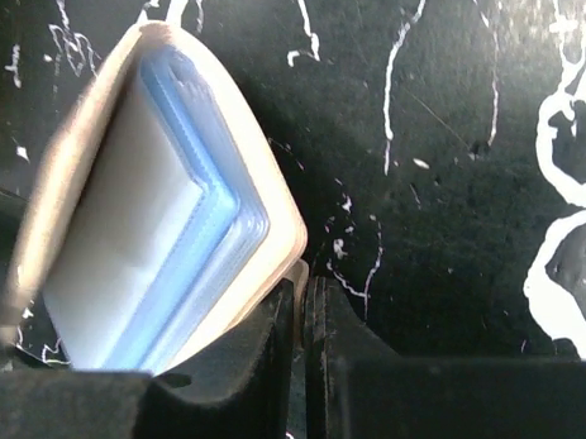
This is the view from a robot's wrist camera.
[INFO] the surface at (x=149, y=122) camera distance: 5.9 inches
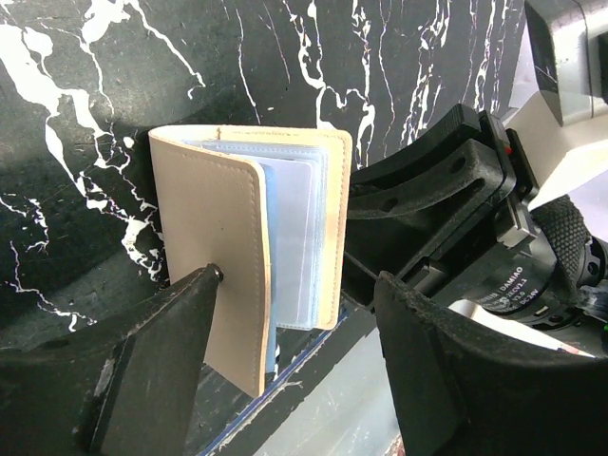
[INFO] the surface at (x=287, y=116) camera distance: 8.3 inches
